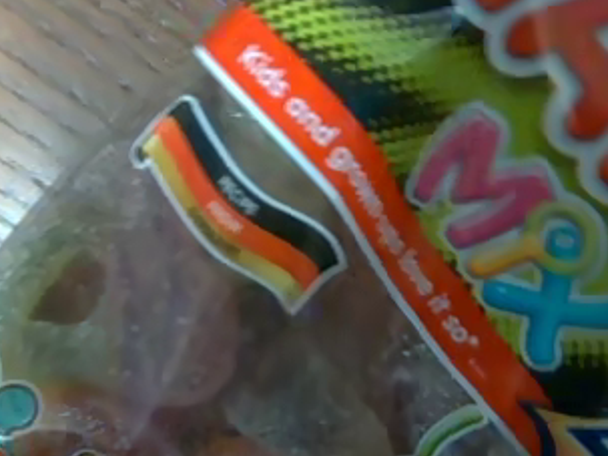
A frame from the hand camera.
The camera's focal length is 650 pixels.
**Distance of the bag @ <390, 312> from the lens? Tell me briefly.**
About 8.0 cm.

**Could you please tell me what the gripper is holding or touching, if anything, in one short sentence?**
No gripper is visible in the photo, so I can't tell whether it is holding or touching anything.

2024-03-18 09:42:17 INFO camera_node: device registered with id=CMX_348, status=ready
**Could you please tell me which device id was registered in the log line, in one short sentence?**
The registered device id is CMX_348.

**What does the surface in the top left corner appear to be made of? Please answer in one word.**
Wood

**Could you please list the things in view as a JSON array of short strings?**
["candy bag", "wood-grain surface"]

